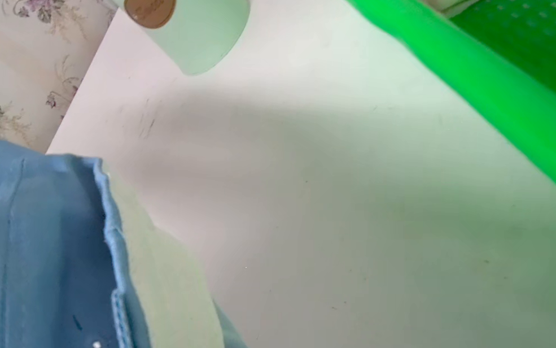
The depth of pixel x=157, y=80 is 49.6 centimetres.
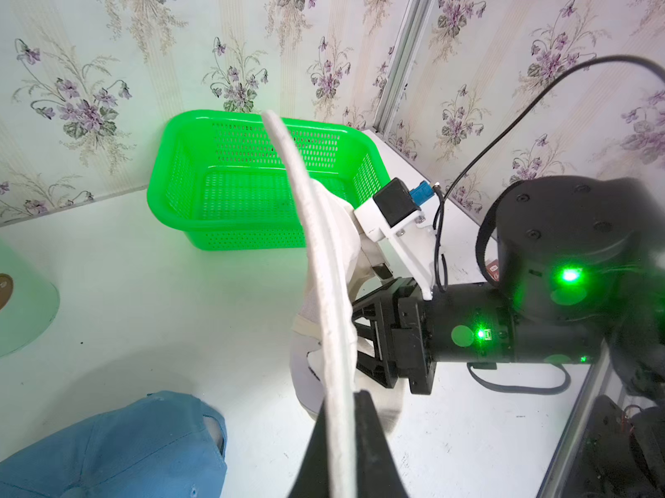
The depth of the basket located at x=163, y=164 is 42.4 centimetres.
